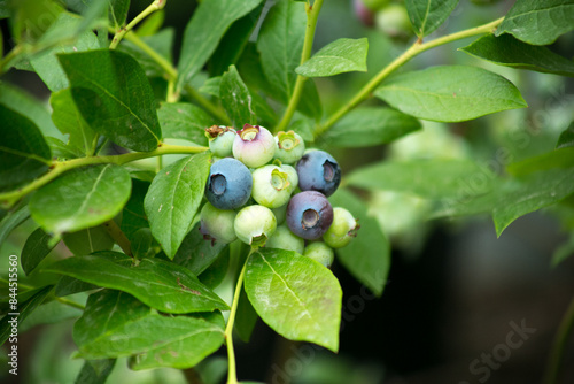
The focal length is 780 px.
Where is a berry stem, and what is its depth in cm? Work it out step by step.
Pixel: (396, 66)
Edges: (313, 135), (502, 17)
Apparent size = √((502 - 313)² + (135 - 17)²) = 223 px
Real size ≈ 7.1 cm
Depth = focal length × real size / apparent size = 780 × 7.1 / 223 = 24.8 cm
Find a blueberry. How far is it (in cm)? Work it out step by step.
Pixel: (229, 184)
Edges: (224, 208), (233, 159)
Apparent size = √((233 - 224)² + (208 - 159)²) = 50 px
Real size ≈ 1.4 cm
Depth = focal length × real size / apparent size = 780 × 1.4 / 50 = 21.8 cm
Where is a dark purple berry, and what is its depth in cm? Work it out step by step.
Pixel: (309, 215)
Edges: (309, 191), (310, 239)
Apparent size = √((310 - 309)² + (239 - 191)²) = 48 px
Real size ≈ 1.4 cm
Depth = focal length × real size / apparent size = 780 × 1.4 / 48 = 22.8 cm
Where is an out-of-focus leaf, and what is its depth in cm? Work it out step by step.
Pixel: (450, 93)
Edges: (374, 92), (521, 97)
Apparent size = √((521 - 374)² + (97 - 92)²) = 147 px
Real size ≈ 4.5 cm
Depth = focal length × real size / apparent size = 780 × 4.5 / 147 = 23.9 cm
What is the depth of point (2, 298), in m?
0.229
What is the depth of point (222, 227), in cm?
22.1
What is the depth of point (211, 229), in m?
0.222
